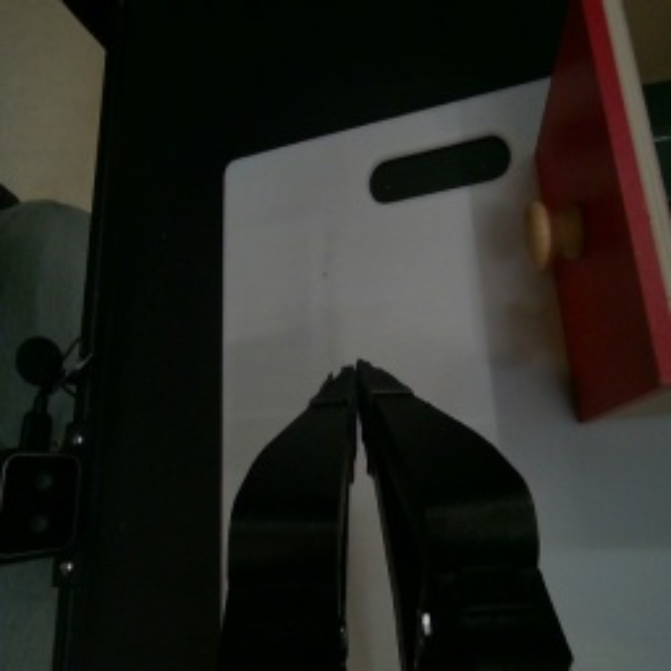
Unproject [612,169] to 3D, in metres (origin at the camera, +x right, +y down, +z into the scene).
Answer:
(0.094, -0.042, 0.139)

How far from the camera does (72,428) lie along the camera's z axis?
0.276 meters

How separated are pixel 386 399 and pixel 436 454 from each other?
0.028 meters

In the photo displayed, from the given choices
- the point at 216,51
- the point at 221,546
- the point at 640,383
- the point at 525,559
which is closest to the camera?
the point at 525,559

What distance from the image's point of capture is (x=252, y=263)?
270 millimetres

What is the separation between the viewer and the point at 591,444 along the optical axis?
198 millimetres

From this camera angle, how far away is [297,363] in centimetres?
24.7

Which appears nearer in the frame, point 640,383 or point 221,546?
point 640,383

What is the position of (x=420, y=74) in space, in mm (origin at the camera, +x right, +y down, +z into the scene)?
(55, -128, 270)

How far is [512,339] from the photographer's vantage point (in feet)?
0.714

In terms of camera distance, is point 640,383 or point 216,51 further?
point 216,51

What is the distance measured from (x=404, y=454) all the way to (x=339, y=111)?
9.24 inches

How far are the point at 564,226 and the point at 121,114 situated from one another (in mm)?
335

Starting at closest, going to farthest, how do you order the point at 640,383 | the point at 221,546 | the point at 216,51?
the point at 640,383, the point at 221,546, the point at 216,51

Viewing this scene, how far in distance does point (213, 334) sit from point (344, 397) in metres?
0.175

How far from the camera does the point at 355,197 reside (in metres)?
0.261

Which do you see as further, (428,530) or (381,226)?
(381,226)

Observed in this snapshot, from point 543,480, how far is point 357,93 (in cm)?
21.2

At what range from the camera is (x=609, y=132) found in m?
0.139

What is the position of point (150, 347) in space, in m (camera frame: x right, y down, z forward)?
(-0.127, 0.007, 0.279)

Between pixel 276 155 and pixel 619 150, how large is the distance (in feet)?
0.677

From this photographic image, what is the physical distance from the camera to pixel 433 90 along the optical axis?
26.4 centimetres

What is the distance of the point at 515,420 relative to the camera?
209 millimetres
